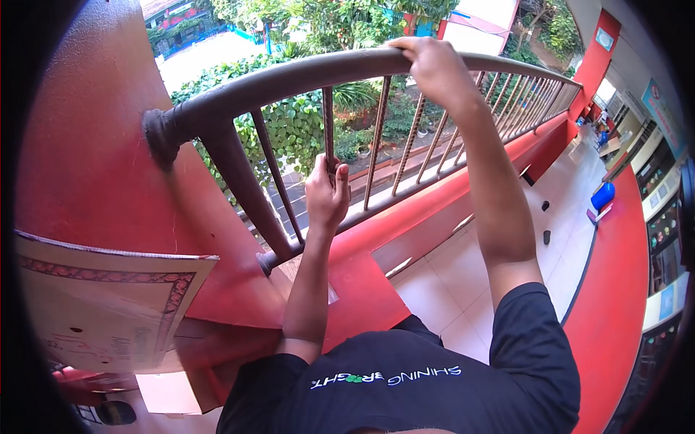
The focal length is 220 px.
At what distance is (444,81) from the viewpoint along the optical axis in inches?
7.57

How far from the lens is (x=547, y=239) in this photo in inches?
77.07

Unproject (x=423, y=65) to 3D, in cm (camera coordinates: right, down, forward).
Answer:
(7.7, -17.1, 20.3)

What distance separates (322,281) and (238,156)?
0.255 metres

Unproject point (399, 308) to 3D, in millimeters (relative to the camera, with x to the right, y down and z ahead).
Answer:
(121, 261, 579)

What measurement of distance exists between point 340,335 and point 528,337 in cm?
46.4

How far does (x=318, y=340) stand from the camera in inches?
15.11

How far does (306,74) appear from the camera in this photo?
8.28 inches

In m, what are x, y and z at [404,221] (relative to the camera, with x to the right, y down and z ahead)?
(0.159, 0.021, 0.717)

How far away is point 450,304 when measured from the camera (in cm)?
165.4

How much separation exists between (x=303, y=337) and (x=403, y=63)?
19.07 inches

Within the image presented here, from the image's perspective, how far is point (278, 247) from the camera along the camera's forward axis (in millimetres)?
486

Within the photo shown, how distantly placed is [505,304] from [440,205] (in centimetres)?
59.2

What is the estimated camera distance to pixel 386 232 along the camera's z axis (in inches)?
26.96

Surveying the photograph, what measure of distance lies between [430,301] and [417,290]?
148 mm

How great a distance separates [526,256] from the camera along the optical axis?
23.0 centimetres

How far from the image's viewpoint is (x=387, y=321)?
547 millimetres
